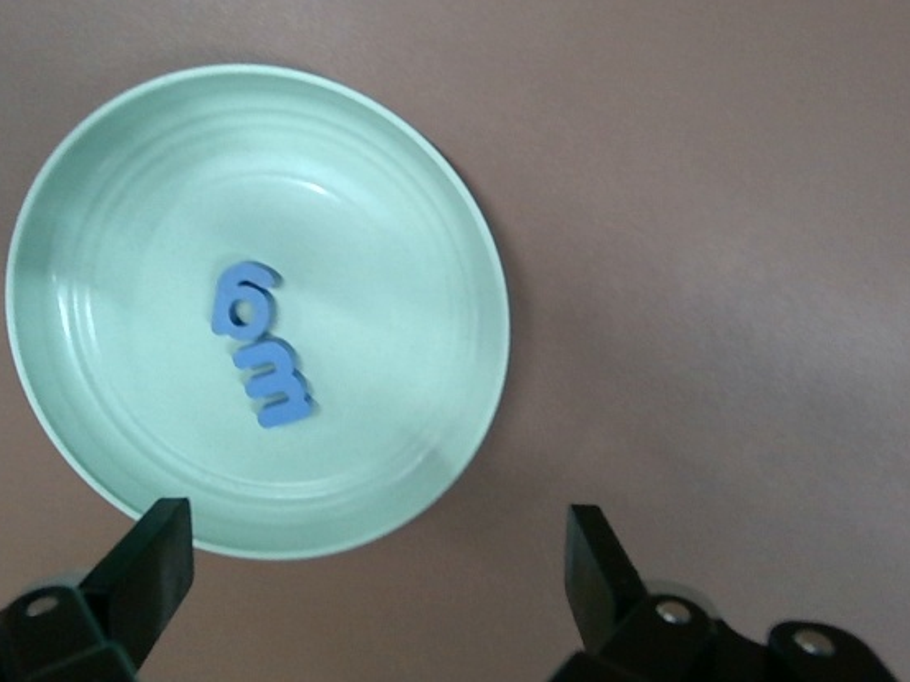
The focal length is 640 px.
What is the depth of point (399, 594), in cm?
30.0
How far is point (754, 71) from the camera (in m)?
0.25
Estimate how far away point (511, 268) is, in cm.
26.6
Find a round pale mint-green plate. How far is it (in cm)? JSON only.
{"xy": [212, 168], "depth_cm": 25.6}
